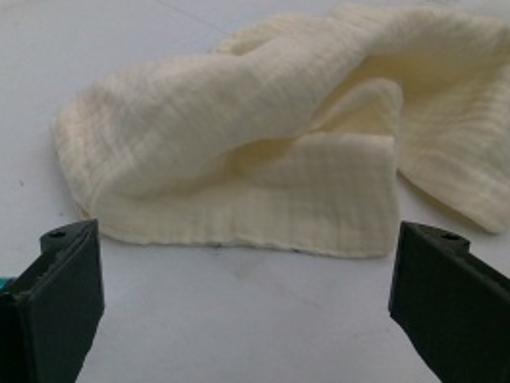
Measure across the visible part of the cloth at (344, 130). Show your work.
True span: about 22.4 cm
Endpoints: (55, 120), (508, 136)
Apparent span = sqrt((508 - 55)^2 + (136 - 120)^2) = 453 px
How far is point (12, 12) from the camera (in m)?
0.33
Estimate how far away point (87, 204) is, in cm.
18.7
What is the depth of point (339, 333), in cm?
16.5
